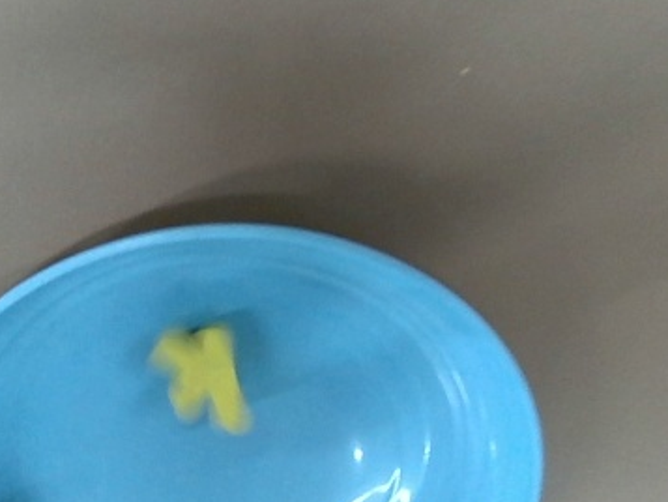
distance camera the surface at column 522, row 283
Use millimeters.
233 millimeters.
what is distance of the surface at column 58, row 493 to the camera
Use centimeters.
23 centimeters.
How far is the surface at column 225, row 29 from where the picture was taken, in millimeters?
188 millimeters.
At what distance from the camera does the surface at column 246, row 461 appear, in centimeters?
23 centimeters.
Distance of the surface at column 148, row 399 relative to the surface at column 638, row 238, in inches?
6 inches.
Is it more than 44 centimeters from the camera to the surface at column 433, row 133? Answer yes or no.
No.
